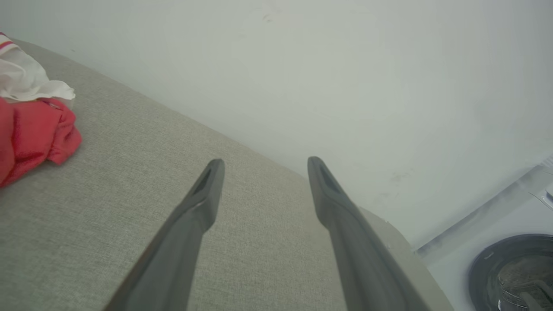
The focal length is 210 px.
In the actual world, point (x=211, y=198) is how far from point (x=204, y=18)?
It comes to 55.9 centimetres.

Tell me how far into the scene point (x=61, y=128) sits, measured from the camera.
I'd say 20.6 centimetres.

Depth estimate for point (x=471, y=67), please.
It's about 64.6 centimetres away.

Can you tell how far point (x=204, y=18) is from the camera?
It's 50.6 centimetres away.

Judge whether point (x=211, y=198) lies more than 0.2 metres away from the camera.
no

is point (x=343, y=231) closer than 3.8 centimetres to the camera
no

